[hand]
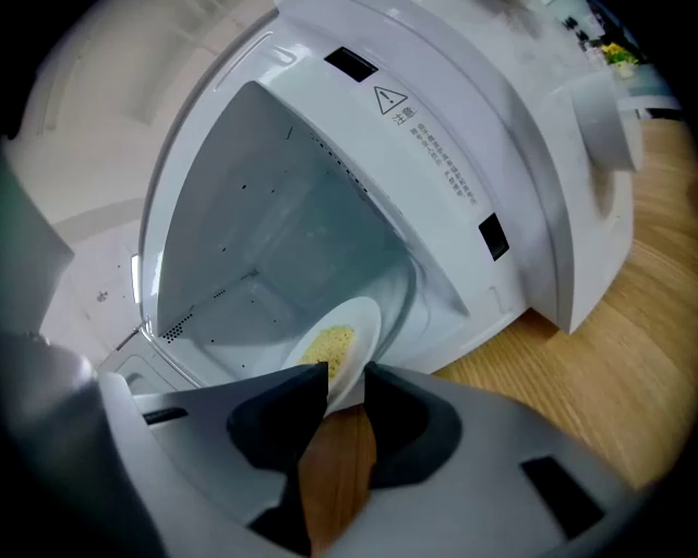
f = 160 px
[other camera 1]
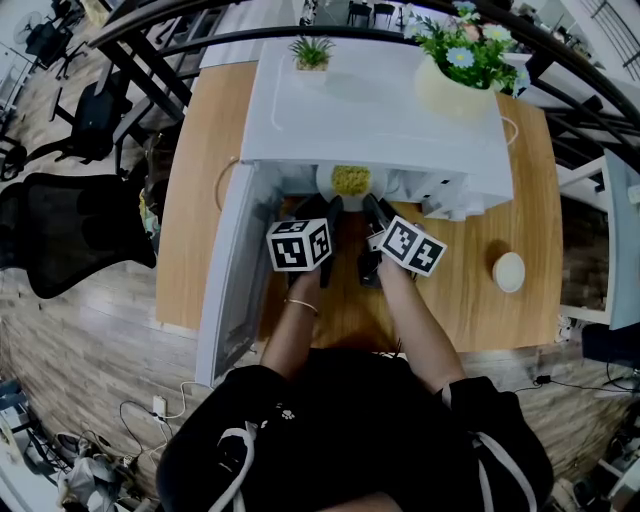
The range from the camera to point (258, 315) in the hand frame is 330 mm.
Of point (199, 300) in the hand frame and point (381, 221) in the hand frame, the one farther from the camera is point (381, 221) in the hand frame.
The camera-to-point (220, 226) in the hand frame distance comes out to 172 mm.
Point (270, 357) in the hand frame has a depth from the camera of 281 mm.
